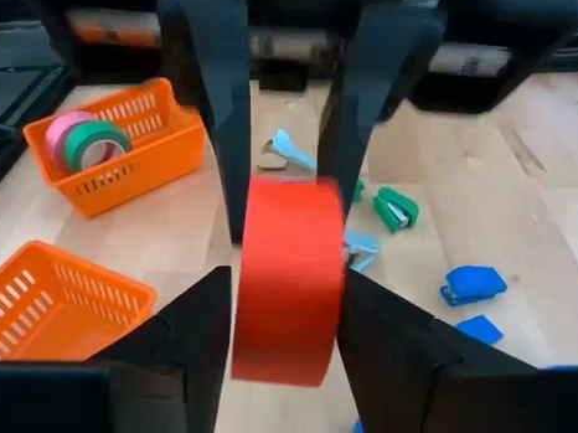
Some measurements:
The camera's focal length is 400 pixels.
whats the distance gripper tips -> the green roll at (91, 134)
31.0 centimeters
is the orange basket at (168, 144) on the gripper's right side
no
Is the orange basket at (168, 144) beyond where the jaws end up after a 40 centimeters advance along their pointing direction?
no
